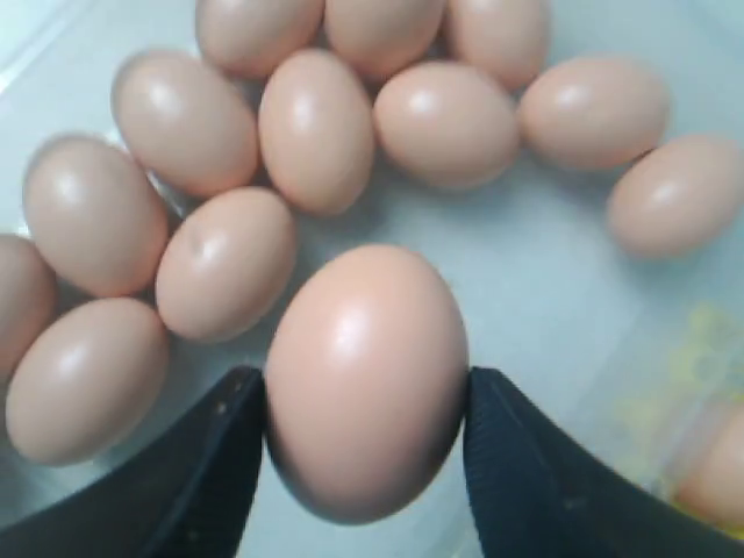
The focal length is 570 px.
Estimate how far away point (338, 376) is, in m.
0.098
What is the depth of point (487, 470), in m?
0.102
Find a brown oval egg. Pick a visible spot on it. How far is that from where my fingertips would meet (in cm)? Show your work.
Where the fingertips would meet: pixel (368, 406), depth ≈ 12.0 cm
Brown oval egg: pixel (184, 121), depth ≈ 19.7 cm
Forward = object depth - fingertip depth = 19.7 - 12.0 = 7.7 cm
Right of the fingertips ≈ -6.3 cm
Down from the fingertips ≈ -7.7 cm
Total distance = √(forward² + right² + down²) = √(7.7² + (-6.3)² + (-7.7)²) = 12.6 cm
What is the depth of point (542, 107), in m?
0.224
